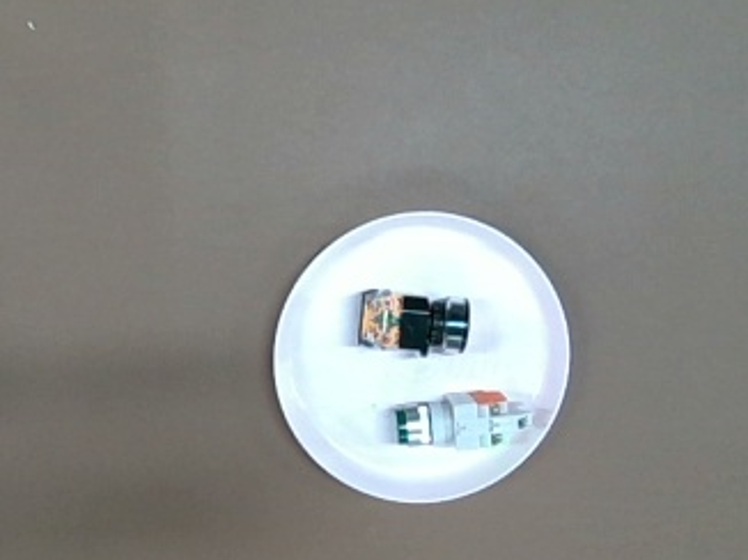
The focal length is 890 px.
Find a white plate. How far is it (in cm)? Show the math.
Location: (340, 389)
Endpoints: (274, 356), (567, 356)
Apparent size = 567 − 274 = 293 px
Actual size ≈ 18.6 cm
Depth = focal length × actual size / apparent size = 890 × 18.6 / 293 = 56.5 cm
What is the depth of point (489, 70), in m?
0.54
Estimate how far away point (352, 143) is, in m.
0.56
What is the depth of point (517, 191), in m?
0.56
